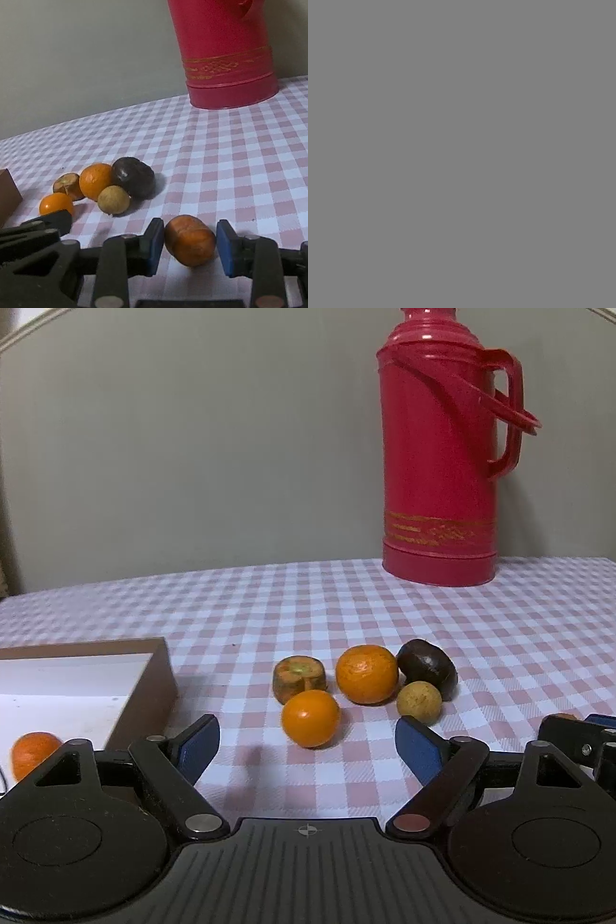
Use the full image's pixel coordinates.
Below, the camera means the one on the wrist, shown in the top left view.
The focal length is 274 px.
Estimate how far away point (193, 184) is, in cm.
24.5
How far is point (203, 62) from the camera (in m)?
0.374
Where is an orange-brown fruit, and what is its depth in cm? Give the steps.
Position in the image: (190, 240)
Edges: (173, 256), (205, 225)
Size in the image = √((205 − 173)² + (256 − 225)²) = 45 px
Physical size ≈ 2.3 cm
Distance from the camera = focal length × physical size / size in the image = 274 × 2.3 / 45 = 14.0 cm
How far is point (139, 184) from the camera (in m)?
0.229
